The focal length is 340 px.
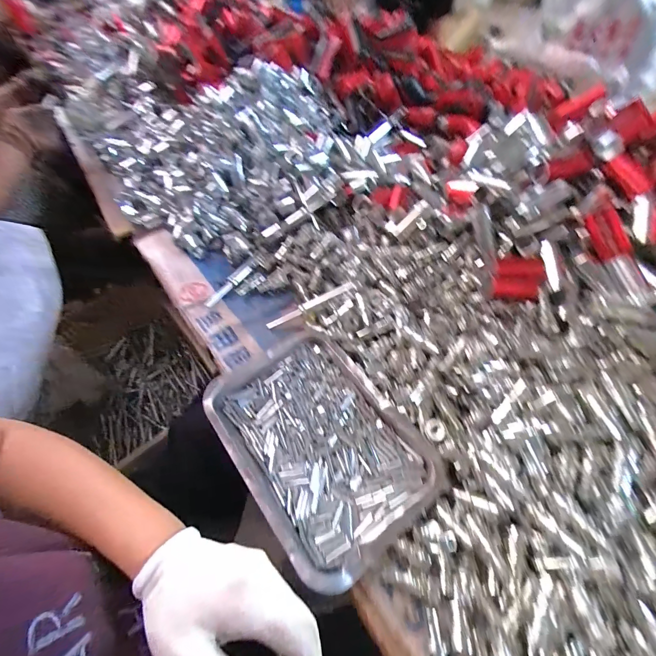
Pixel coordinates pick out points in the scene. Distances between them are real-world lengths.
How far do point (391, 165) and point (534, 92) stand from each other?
1.859 feet

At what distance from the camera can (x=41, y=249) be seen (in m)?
0.652

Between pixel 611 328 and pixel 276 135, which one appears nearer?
pixel 611 328

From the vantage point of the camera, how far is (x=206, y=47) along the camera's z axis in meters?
0.946

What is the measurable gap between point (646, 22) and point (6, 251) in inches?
67.09

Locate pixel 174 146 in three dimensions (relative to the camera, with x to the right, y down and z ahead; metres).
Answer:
(-0.312, -0.368, 0.683)

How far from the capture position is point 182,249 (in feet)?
2.025

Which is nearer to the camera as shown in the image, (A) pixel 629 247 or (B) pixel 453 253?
(A) pixel 629 247

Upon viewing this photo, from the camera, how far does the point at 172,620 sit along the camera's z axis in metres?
0.225

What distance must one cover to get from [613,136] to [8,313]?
0.964 metres

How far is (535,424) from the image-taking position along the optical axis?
32.9 centimetres

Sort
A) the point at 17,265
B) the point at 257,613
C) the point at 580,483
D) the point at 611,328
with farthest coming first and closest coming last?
the point at 17,265, the point at 611,328, the point at 580,483, the point at 257,613

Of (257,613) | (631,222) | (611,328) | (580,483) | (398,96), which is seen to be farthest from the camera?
(398,96)

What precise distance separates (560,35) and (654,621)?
142.0cm

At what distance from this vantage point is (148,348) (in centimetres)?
99.8

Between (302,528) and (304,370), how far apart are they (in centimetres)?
18.2

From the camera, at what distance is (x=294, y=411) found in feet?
1.358

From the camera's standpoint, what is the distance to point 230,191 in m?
0.601

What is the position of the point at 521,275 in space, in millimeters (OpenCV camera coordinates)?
(241, -65, 419)

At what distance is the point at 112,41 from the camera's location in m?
1.066

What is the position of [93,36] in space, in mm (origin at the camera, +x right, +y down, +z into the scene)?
(-809, -1008, 1162)

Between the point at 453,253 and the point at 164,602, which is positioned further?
the point at 453,253

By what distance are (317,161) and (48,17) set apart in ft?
4.771
